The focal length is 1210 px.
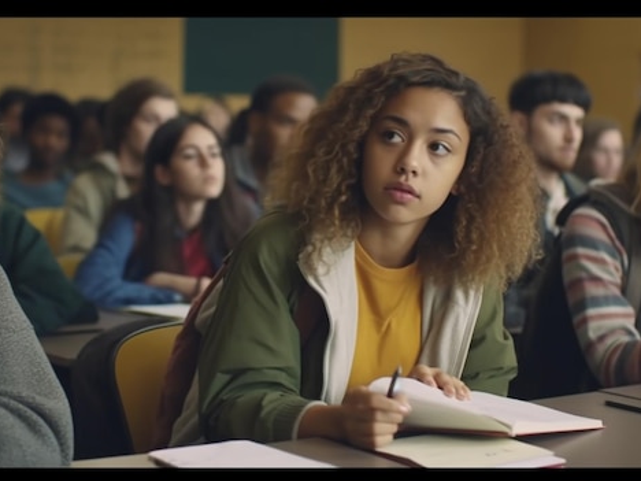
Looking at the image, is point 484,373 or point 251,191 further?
point 251,191

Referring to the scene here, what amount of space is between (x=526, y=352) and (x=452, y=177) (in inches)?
32.1

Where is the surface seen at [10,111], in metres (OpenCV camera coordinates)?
(-2.12, -0.88, 8.17)

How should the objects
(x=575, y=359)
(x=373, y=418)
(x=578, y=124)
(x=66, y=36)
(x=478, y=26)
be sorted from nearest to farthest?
1. (x=373, y=418)
2. (x=575, y=359)
3. (x=578, y=124)
4. (x=66, y=36)
5. (x=478, y=26)

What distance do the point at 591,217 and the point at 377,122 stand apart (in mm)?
807

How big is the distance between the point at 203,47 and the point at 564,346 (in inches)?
291

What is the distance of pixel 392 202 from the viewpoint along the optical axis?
2160 millimetres

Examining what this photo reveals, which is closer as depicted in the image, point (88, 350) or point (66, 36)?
point (88, 350)

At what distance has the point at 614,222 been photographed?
9.17 feet

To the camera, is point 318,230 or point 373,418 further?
point 318,230

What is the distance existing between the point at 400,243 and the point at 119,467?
85 cm

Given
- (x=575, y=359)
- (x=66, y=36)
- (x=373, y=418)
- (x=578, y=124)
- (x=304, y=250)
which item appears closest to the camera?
(x=373, y=418)

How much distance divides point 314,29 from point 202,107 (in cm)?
152

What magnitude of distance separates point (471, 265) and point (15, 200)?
16.0 ft

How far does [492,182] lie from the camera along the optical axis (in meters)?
2.32

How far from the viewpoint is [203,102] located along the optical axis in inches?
386

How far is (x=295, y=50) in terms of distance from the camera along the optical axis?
10162 millimetres

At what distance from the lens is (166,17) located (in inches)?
381

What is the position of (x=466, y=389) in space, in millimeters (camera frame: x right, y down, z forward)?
(246, 252, 2038)

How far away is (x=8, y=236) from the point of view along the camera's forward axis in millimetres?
3120

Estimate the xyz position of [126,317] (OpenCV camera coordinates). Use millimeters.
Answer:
(-547, 216, 3389)

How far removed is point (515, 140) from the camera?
7.75 ft

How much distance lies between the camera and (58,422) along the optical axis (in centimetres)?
168
